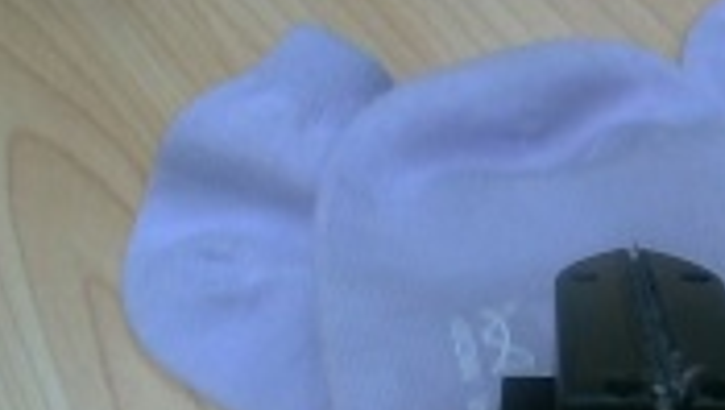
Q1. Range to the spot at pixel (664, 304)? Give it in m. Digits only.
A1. 0.090

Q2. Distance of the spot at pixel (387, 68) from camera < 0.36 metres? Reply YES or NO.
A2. YES

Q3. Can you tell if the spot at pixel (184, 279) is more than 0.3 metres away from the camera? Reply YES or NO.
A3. NO

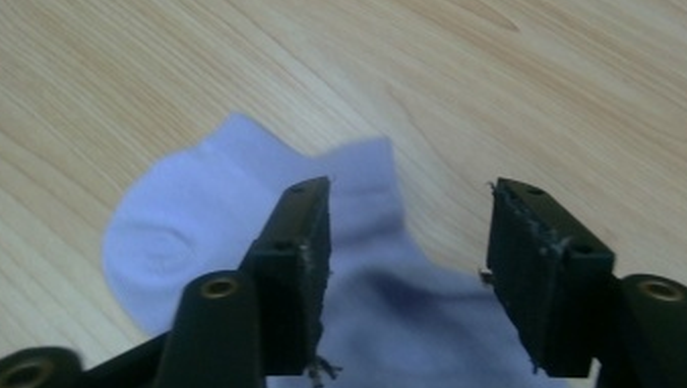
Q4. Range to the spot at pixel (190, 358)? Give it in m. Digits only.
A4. 0.057

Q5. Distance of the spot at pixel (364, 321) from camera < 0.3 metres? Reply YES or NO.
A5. YES

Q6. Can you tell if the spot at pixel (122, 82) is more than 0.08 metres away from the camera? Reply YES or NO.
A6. YES

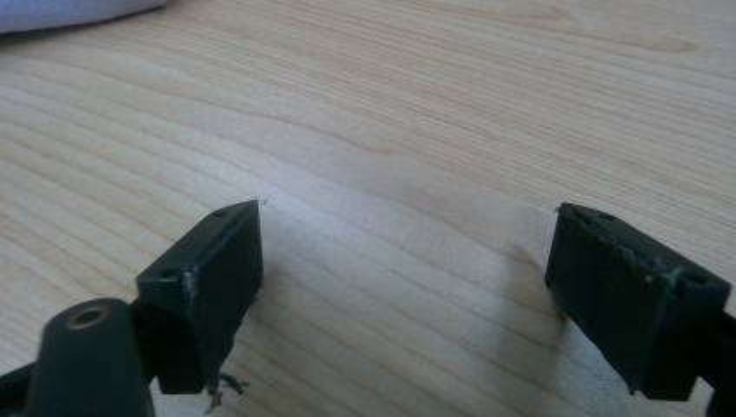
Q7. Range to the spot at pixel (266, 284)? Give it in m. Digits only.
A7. 0.102

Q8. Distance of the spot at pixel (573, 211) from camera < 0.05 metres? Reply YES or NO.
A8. NO

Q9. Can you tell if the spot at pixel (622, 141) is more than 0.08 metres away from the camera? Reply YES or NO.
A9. YES

